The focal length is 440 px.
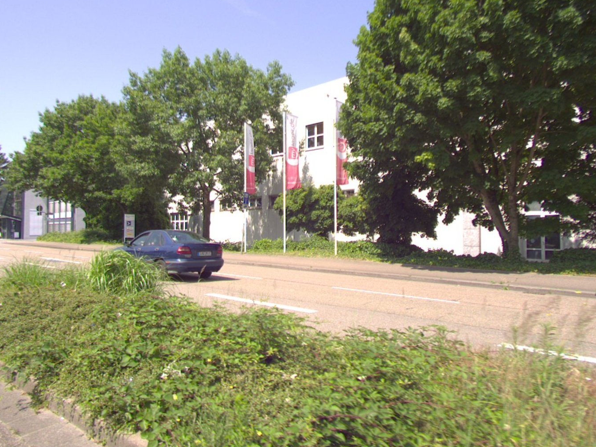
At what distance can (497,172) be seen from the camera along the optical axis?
59.1 ft

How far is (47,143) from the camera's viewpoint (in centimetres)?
4566

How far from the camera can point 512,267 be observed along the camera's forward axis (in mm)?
15114

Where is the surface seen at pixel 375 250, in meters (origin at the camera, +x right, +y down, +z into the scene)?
(3.50, 1.21, 20.33)

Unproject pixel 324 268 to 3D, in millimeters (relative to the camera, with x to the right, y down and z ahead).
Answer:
(940, 1608, 16258)

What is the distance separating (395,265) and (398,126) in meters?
5.53

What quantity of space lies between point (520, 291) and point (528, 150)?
28.5 feet

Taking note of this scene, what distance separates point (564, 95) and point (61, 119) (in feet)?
156

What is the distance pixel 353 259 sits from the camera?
1938 cm

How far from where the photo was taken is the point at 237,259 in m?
11.4

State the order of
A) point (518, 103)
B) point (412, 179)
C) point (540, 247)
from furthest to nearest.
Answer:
point (540, 247)
point (412, 179)
point (518, 103)

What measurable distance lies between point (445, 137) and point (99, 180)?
30.1 metres

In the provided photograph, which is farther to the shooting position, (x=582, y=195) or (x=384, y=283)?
(x=582, y=195)

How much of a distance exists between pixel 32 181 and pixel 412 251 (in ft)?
139

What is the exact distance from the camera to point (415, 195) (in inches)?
869

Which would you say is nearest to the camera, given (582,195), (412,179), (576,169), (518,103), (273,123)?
(518,103)

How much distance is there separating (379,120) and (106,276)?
9.80m

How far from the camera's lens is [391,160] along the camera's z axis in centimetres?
1801

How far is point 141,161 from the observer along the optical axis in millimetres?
27753

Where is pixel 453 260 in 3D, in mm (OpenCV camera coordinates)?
(5750, 1340, 16692)

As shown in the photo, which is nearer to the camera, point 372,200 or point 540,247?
point 372,200

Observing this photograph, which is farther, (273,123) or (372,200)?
(273,123)

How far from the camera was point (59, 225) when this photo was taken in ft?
236
